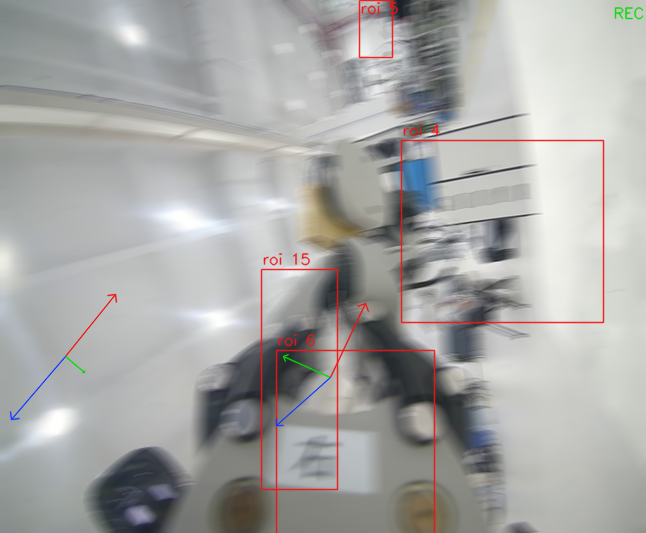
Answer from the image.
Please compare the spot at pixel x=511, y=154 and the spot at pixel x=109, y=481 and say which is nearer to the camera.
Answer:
the spot at pixel x=109, y=481
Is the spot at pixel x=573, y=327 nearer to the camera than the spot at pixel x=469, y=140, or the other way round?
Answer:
the spot at pixel x=573, y=327
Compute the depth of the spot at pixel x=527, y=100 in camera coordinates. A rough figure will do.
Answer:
approx. 369 millimetres
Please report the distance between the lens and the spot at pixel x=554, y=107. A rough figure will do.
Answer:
approx. 296 millimetres
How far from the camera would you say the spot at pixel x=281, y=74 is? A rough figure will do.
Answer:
approx. 5031 millimetres
